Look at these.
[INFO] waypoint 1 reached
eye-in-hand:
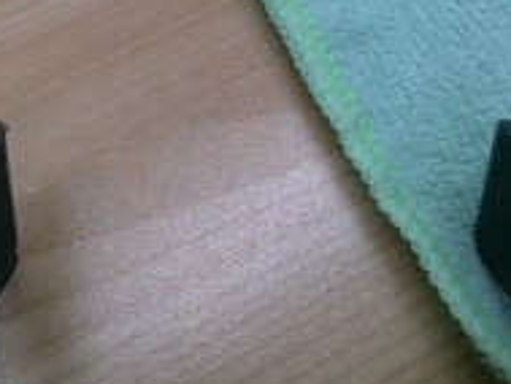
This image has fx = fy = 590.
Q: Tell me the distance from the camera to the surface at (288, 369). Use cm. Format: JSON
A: {"result_cm": 9.9}
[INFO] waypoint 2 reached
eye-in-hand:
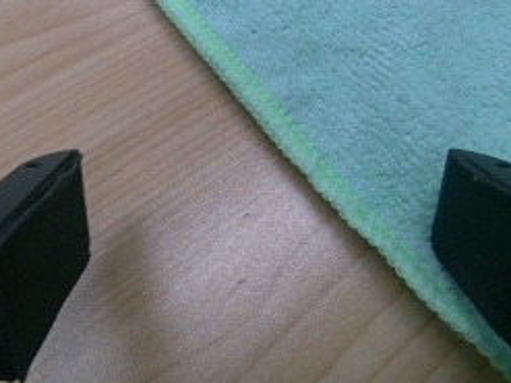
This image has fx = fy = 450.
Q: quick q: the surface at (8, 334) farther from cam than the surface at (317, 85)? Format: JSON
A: {"result": false}
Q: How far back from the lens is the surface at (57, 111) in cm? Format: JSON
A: {"result_cm": 12.6}
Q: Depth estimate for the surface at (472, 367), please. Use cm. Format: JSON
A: {"result_cm": 9.6}
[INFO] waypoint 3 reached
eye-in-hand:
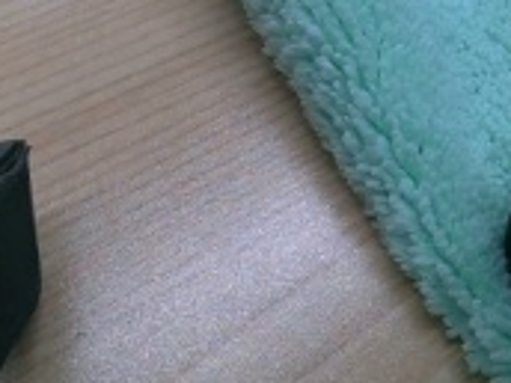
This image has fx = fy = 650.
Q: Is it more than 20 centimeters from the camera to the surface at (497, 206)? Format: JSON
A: {"result": false}
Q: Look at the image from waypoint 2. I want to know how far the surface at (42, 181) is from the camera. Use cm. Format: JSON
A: {"result_cm": 8.0}
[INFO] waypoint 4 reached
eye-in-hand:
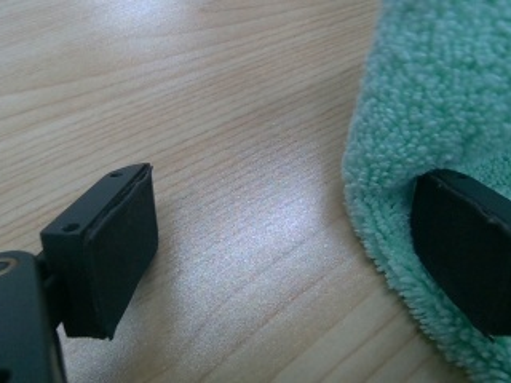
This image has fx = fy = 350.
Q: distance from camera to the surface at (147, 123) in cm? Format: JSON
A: {"result_cm": 12.2}
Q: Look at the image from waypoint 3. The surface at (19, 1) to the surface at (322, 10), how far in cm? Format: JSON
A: {"result_cm": 6.4}
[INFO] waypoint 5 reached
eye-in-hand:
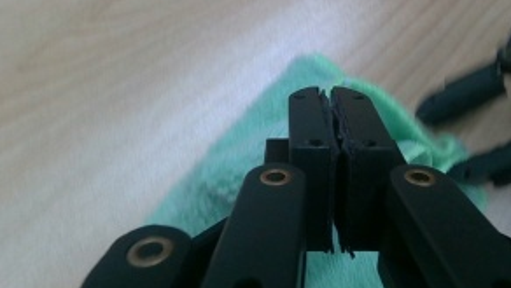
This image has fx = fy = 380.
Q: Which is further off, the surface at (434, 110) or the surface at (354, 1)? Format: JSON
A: {"result": "surface at (354, 1)"}
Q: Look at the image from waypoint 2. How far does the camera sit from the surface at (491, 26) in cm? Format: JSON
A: {"result_cm": 12.5}
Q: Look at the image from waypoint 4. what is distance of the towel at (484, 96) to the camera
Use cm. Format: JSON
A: {"result_cm": 7.3}
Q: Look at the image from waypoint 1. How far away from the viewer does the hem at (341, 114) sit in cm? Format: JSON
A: {"result_cm": 11.1}
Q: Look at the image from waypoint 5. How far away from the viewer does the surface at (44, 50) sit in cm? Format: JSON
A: {"result_cm": 19.1}
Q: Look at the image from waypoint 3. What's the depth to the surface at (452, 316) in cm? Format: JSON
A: {"result_cm": 9.3}
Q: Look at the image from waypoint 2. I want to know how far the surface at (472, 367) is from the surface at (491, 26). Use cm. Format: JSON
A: {"result_cm": 8.9}
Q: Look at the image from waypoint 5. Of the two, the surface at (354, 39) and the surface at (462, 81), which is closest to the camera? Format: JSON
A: {"result": "surface at (462, 81)"}
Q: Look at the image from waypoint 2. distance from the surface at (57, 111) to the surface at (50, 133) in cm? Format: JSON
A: {"result_cm": 0.7}
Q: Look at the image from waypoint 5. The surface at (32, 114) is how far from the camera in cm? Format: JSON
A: {"result_cm": 18.3}
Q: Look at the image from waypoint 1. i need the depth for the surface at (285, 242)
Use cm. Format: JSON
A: {"result_cm": 10.7}
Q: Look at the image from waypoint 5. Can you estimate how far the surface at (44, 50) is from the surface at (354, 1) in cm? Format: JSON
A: {"result_cm": 16.1}
